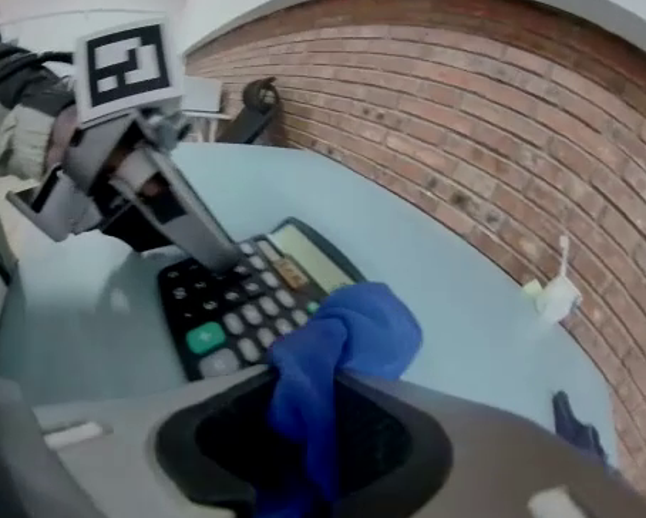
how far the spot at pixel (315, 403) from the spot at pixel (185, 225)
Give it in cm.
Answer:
12.9 cm
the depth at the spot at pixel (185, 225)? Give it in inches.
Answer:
4.9 in
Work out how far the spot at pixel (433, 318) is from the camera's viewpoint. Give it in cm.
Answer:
25.0 cm
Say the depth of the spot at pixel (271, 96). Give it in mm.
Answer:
894 mm
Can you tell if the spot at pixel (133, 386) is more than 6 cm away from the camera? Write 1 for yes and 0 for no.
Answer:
1
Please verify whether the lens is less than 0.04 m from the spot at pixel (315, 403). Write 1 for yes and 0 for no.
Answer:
0
